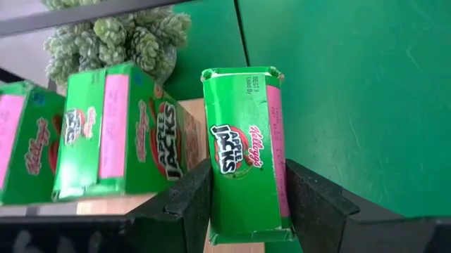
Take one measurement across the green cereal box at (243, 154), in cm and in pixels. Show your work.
Real span ≈ 3.0 cm
Endpoints: (210, 157), (284, 152)
Apparent span = √((284 − 210)² + (157 − 152)²) = 74 px
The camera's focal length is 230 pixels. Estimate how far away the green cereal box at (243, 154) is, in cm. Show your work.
Distance = focal length × real span / apparent span = 230 × 3.0 / 74 = 9.3 cm
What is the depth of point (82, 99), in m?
0.120
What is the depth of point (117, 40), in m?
0.186
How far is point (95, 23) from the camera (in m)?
0.176
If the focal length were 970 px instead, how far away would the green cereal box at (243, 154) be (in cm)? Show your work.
Distance = focal length × real span / apparent span = 970 × 3.0 / 74 = 39.3 cm
